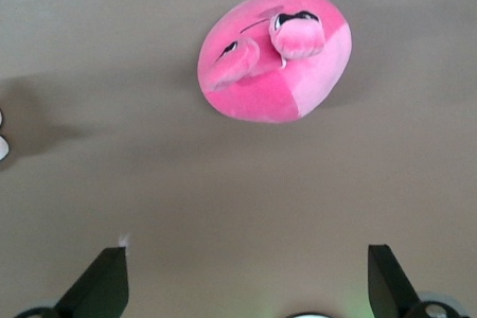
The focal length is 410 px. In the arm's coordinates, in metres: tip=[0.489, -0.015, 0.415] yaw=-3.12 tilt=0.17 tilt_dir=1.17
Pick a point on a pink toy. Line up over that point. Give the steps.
Pink toy: at (274, 57)
Where the gripper would land: (280, 91)
Error right in the picture ≈ -0.005 m
Error up in the picture ≈ 0.036 m
Picture right, in the arm's axes = (cos(yaw), sin(yaw)) = (cos(-3.12), sin(-3.12)) = (-1.000, -0.022)
Picture up, in the arm's axes = (-sin(yaw), cos(yaw)) = (0.022, -1.000)
Move = error right × picture right + error up × picture up = -0.005 × (-1.000, -0.022) + 0.036 × (0.022, -1.000) = (0.006, -0.036) m
Target = tip + move = (0.489, -0.015) + (0.006, -0.036) = (0.495, -0.051) m
Length of the move = √(0.006² + (-0.036)²) = 0.036 m
Lined up before moving (within 0.02 m)? 0.036 ≥ 0.02, so no
